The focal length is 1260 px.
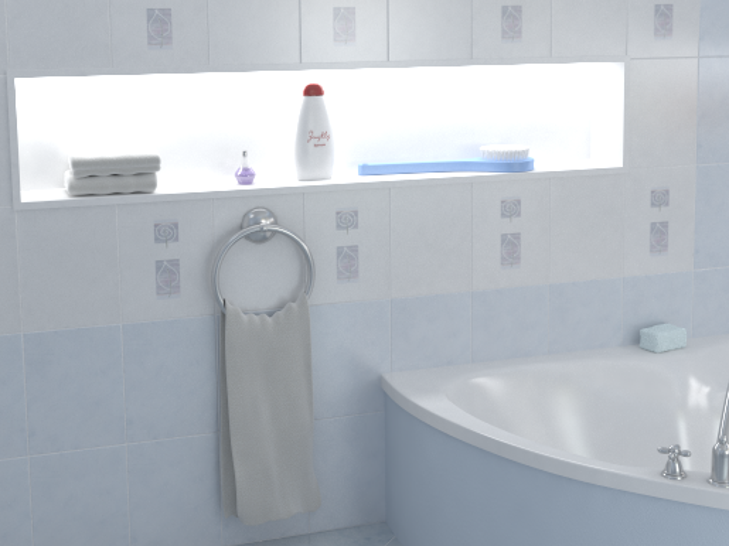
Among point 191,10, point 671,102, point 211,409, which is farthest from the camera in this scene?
point 671,102

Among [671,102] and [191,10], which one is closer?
[191,10]

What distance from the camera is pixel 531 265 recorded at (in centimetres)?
373

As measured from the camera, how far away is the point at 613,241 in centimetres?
381

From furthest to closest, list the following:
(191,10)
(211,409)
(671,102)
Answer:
(671,102) → (211,409) → (191,10)

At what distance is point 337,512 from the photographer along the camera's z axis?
3.69 meters

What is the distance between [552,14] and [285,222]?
0.99 m

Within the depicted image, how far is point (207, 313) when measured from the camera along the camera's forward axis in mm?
3441

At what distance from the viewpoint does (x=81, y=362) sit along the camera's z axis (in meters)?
3.36

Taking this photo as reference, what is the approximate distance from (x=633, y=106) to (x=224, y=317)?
1.38 m

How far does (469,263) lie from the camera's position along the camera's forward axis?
3667 mm

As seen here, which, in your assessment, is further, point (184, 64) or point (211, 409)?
point (211, 409)

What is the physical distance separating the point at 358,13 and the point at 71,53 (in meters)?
0.78

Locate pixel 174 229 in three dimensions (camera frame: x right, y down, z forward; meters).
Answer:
(-0.51, -0.12, 3.37)

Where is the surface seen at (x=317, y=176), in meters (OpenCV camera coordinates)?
(-0.13, -0.28, 3.55)

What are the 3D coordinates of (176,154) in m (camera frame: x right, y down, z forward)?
(-0.53, -0.33, 3.52)

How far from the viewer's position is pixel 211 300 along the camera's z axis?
3437 mm

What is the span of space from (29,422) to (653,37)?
82.5 inches

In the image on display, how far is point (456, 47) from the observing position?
352 cm

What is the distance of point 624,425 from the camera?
12.2ft

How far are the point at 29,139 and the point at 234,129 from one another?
562 millimetres

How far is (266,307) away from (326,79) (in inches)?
27.0

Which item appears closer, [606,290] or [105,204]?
[105,204]
